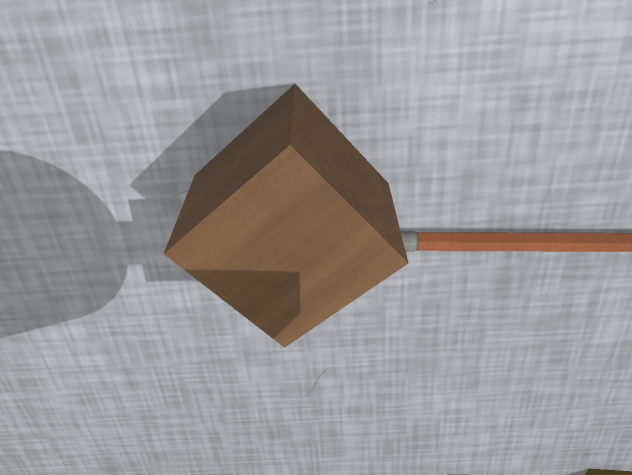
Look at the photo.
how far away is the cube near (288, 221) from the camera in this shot around 153 millimeters
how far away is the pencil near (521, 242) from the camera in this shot around 210 millimeters
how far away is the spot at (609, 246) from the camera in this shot around 211 millimeters
